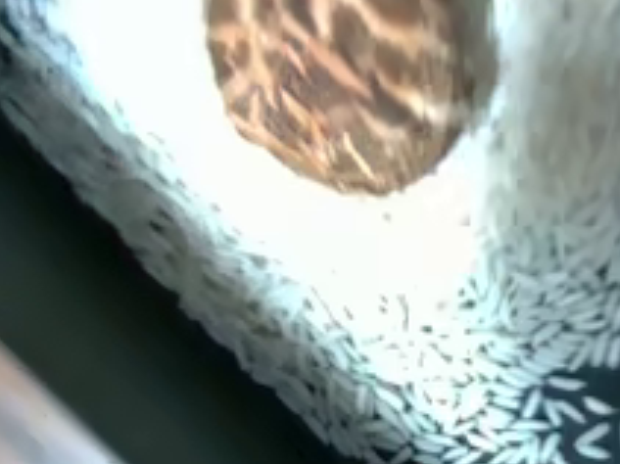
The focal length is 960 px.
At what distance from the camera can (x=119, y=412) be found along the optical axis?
0.152 meters

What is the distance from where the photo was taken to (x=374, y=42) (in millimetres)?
146

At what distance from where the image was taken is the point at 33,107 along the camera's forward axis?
18.3cm

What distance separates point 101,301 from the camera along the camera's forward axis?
17.0cm

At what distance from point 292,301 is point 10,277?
4.7 cm

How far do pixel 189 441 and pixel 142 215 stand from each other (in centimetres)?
4.4

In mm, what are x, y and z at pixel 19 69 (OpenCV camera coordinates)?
(-50, -28, 183)

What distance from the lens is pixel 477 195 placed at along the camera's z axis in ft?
0.546

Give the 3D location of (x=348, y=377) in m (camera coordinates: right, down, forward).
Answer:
(0.007, 0.027, 0.176)

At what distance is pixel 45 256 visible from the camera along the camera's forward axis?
0.169 meters

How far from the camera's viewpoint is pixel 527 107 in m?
0.162

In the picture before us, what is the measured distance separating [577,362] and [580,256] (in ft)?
0.064

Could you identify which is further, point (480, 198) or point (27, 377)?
point (480, 198)

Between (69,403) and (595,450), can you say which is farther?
(595,450)

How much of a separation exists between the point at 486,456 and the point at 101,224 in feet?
0.267

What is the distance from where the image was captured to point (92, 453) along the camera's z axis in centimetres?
19.2

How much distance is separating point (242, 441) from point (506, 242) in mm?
58

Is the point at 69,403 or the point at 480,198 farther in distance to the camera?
the point at 480,198

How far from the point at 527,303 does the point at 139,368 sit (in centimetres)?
6.7

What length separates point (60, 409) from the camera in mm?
145

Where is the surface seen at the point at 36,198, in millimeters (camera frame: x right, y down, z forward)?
(-47, -5, 179)
